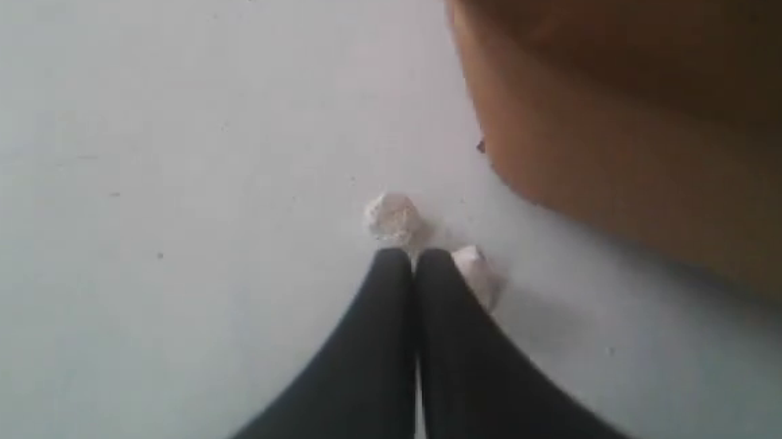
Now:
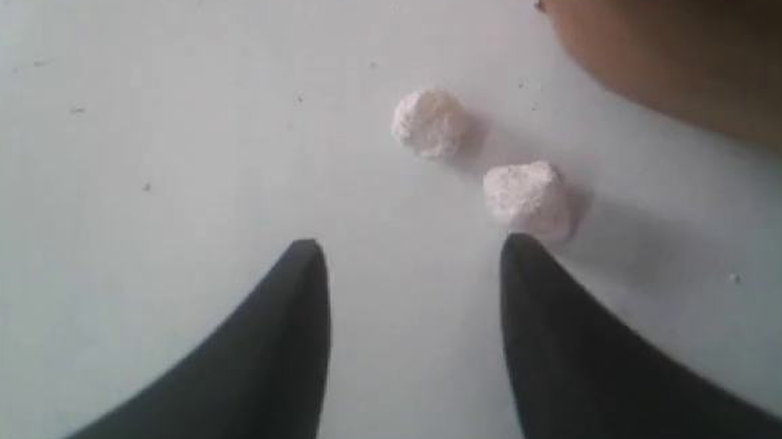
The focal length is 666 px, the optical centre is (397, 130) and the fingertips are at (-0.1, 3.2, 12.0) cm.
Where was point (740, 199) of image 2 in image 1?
[619, 290]
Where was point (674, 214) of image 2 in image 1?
[570, 299]
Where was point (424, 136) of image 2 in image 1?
[386, 224]
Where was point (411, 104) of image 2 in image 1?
[379, 199]
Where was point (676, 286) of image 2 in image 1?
[570, 349]
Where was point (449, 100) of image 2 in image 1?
[408, 201]
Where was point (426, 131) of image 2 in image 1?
[389, 220]
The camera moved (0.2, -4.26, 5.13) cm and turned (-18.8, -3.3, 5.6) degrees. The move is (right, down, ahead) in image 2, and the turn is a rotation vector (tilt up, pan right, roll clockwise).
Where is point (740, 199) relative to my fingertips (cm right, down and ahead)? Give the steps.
In image 1: (619, 290)
Lens distortion: small
Without the rotation = (619, 290) rotated by (18.8, 3.3, -5.6) degrees = (662, 45)
Disparity in y = 45 − 199 = -154 px
Pixels from centre = 45 − 130 = -85 px
Depth = (focal length × move down − pixels from centre × move ahead) ÷ disparity = (666 × (-4.26) − (-85) × 5.13) ÷ (-154) = (-2837.16 − (-436.05)) ÷ (-154) = -2401.11 ÷ (-154) = 15.6 cm
Right of the camera = (x − centre x) × depth ÷ focal length = (740 − 397) × 15.6 ÷ 666 = 8.0 cm
Down from the camera = (y − centre y) × depth ÷ focal length = (199 − 130) × 15.6 ÷ 666 = 1.6 cm
Offset = (right, down, depth) − fingertips = (8.0, 1.6, 15.6) − (-0.1, 3.2, 12.0) = (8.1, -1.6, 3.6) cm
Between the fingers? no
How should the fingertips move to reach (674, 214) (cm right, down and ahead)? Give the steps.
In image 1: (570, 299)
Lens distortion: small
Without the rotation = (570, 299) rotated by (18.8, 3.3, -5.6) degrees = (612, 59)
Disparity in y = 59 − 214 = -155 px
Pixels from centre = 59 − 130 = -71 px
Depth = (focal length × move down − pixels from centre × move ahead) ÷ disparity = (666 × (-4.26) − (-71) × 5.13) ÷ (-155) = (-2837.16 − (-364.23)) ÷ (-155) = -2472.93 ÷ (-155) = 16.0 cm
Right of the camera = (x − centre x) × depth ÷ focal length = (674 − 397) × 16.0 ÷ 666 = 6.7 cm
Down from the camera = (y − centre y) × depth ÷ focal length = (214 − 130) × 16.0 ÷ 666 = 2.0 cm
Offset = (right, down, depth) − fingertips = (6.7, 2.0, 16.0) − (-0.1, 3.2, 12.0) = (6.8, -1.2, 4.0) cm
Between the fingers? no
